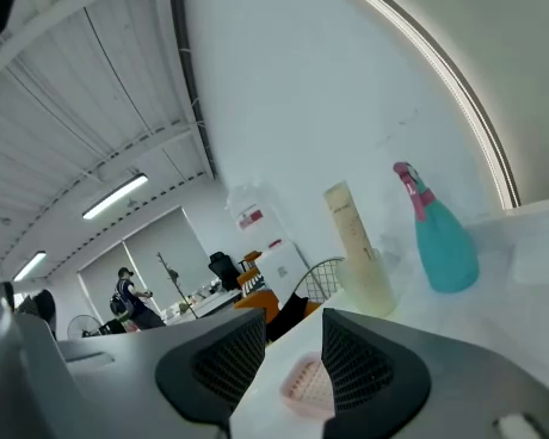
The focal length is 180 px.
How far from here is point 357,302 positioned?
0.828 feet

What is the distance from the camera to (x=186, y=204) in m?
3.825

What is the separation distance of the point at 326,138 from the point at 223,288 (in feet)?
11.900

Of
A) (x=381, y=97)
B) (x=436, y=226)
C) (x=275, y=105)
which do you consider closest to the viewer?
(x=436, y=226)

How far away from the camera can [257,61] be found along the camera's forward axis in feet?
1.820

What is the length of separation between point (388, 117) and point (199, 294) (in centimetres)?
429.9

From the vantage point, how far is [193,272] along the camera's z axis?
3764 mm

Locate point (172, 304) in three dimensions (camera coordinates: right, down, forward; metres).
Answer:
(-2.340, 1.903, 3.598)

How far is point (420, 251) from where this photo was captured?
0.210m

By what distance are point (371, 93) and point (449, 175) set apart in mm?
212

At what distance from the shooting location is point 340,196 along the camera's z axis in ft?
0.955

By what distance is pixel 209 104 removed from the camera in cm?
152.0

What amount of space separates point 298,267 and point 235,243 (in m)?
2.912

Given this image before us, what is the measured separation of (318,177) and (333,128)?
7.88 inches

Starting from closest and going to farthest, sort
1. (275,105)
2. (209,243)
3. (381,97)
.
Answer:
(381,97)
(275,105)
(209,243)

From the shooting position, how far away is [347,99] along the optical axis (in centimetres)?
33.7

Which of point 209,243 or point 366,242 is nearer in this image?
point 366,242

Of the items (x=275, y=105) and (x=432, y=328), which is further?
(x=275, y=105)

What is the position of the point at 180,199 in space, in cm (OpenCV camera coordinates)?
(-208.9, -44.0, 380.7)

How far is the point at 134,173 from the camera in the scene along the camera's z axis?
99.99 inches

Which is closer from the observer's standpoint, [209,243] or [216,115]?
[216,115]

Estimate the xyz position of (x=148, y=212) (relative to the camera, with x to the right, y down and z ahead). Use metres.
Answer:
(-2.840, -0.156, 3.667)

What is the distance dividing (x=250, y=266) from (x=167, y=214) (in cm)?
221.1
